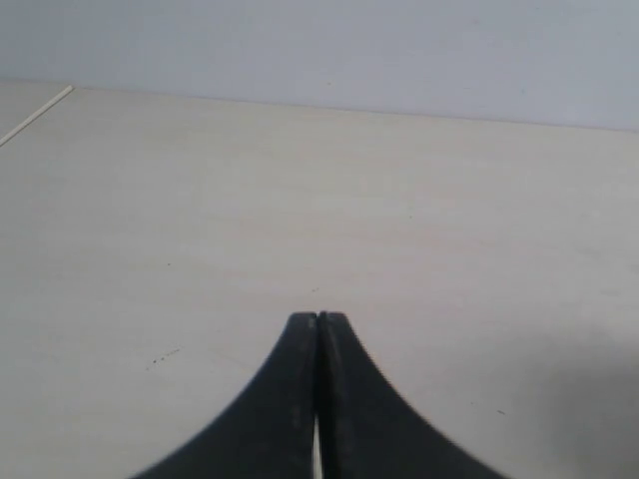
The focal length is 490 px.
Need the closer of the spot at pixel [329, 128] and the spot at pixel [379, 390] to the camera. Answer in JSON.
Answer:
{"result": "spot at pixel [379, 390]"}
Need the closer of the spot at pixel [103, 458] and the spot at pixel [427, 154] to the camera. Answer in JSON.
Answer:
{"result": "spot at pixel [103, 458]"}
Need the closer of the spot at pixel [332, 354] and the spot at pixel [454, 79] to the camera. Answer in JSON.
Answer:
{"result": "spot at pixel [332, 354]"}
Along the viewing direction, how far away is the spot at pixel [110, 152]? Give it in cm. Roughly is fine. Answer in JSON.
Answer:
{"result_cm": 54}
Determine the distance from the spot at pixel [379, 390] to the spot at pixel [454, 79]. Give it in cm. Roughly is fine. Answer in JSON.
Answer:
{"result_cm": 62}
